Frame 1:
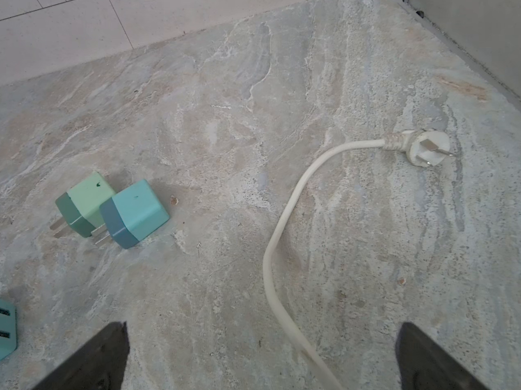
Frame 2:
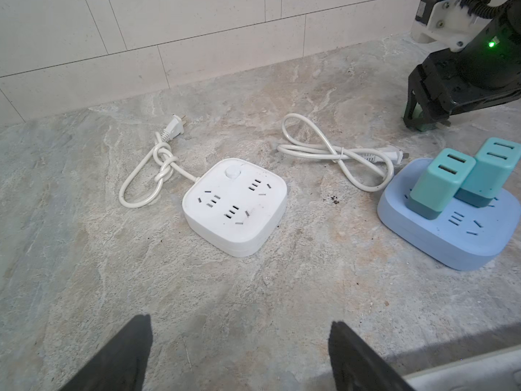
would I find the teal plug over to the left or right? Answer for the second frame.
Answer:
right
